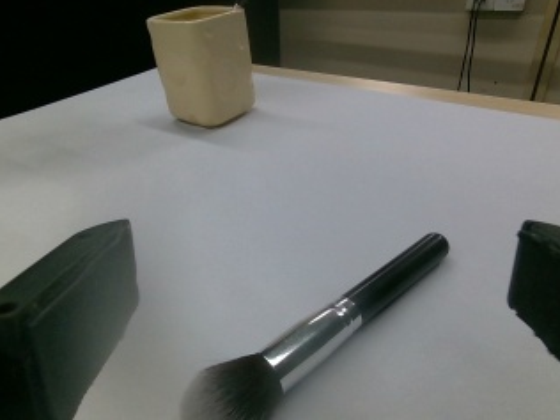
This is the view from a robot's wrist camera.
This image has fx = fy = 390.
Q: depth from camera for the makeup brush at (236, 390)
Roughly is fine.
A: ~15 cm.
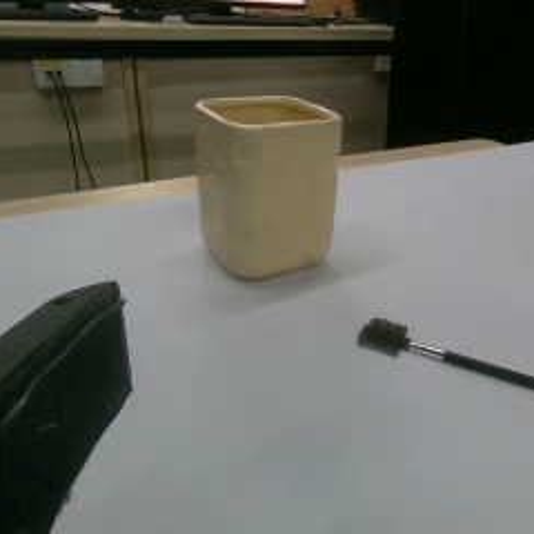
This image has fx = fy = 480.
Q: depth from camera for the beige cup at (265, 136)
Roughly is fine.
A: ~28 cm.
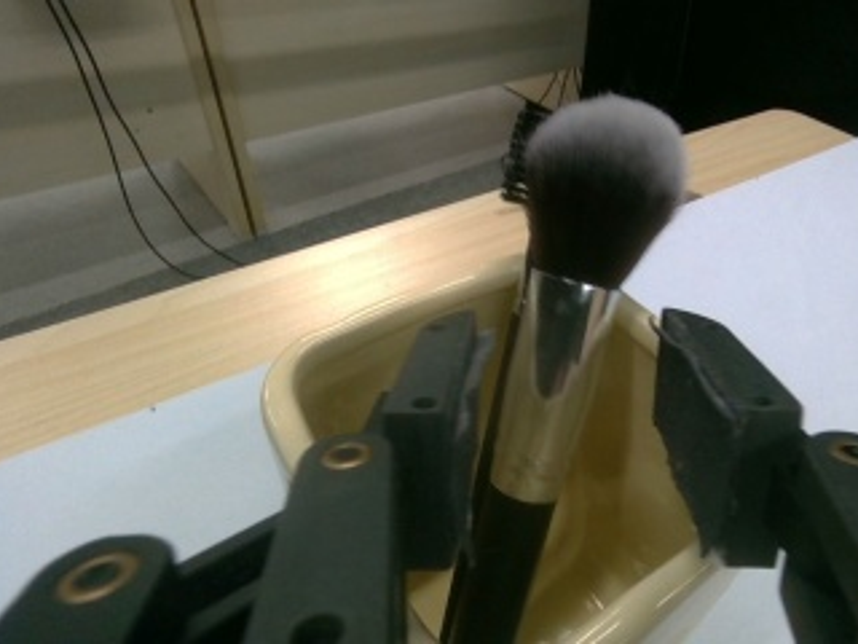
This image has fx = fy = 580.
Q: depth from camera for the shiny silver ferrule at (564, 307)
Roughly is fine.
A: ~10 cm.
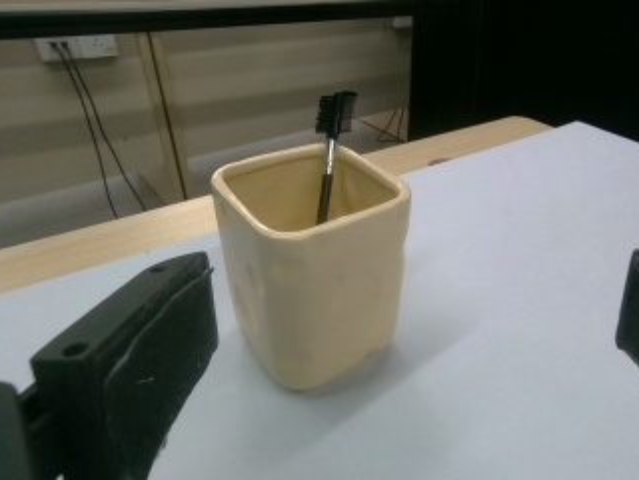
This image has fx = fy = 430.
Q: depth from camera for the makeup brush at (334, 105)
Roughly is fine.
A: ~25 cm.
